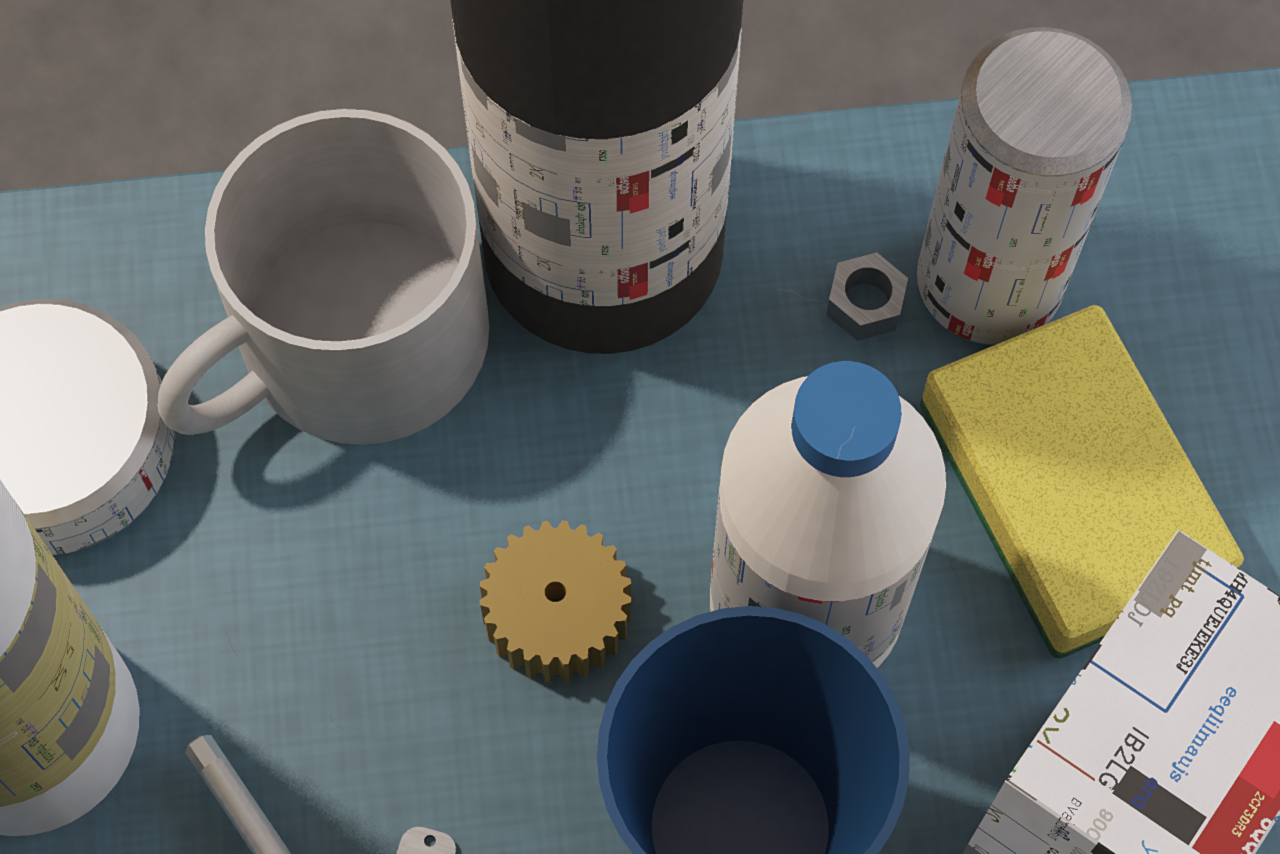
| the can at <1021, 182> / the mug at <337, 271> distance | 25.8 cm |
| pixel <776, 663> camera range | 73.6 cm |
| additional distance the mug at <337, 271> beyond the can at <1021, 182> | 12.0 cm |
| the nut at <876, 277> depth from viewpoint | 85.3 cm |
| foreground pick, pixel <1052, 838> vs pixel <171, 419> | pixel <1052, 838> |
| the sponge at <1070, 471> observed depth | 80.4 cm |
| camera depth of pixel <857, 625> | 73.5 cm |
| viewer distance to pixel <1167, 435> | 80.9 cm |
